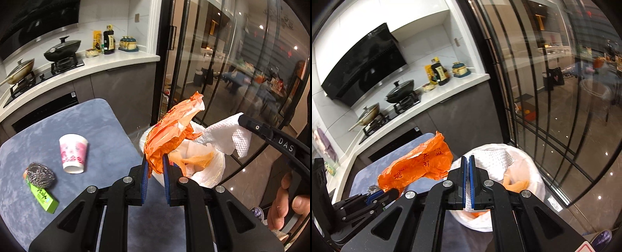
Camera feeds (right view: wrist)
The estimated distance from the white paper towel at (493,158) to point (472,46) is 905 millimeters.
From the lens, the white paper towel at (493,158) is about 135 millimeters away.
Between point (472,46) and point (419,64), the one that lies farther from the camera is point (419,64).
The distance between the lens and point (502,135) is 1196 millimeters.
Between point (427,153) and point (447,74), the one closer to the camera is point (427,153).
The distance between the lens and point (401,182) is 159 millimeters.
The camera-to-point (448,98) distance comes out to 822 millimeters.
